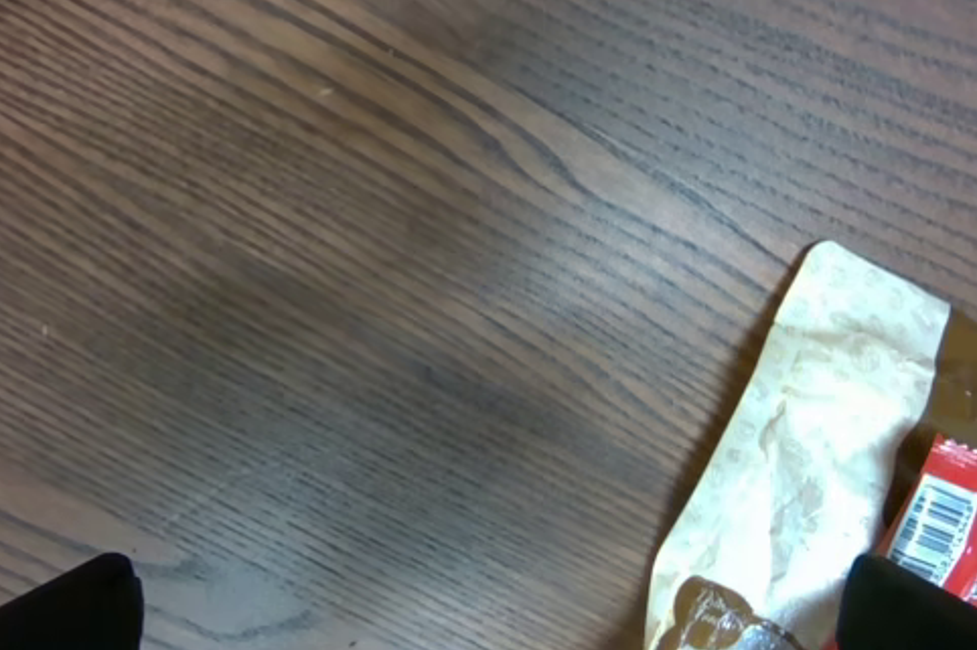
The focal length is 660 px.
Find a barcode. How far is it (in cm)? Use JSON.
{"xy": [931, 537], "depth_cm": 16.1}
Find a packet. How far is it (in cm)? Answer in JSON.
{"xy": [880, 375], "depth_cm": 18.6}
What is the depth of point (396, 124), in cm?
17.4
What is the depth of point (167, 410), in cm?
19.0
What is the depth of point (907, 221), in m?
0.180
